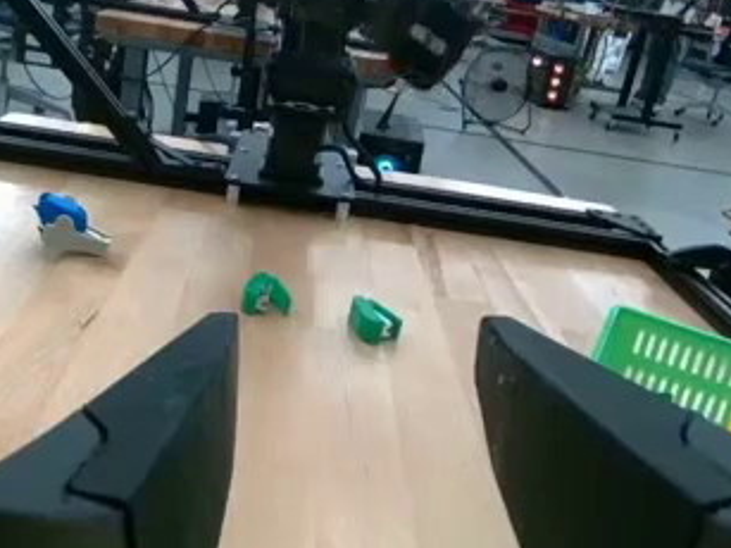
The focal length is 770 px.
In camera coordinates, the spot at <672, 248> has a depth of thirty inches.
In camera coordinates, the spot at <279, 332> has a depth of twenty inches.
In camera coordinates, the spot at <565, 248> has a depth of thirty-one inches.
In camera coordinates, the spot at <129, 20> has a depth of seventy-five inches.
In camera coordinates, the spot at <582, 163> has a depth of one hundred sixty-eight inches.
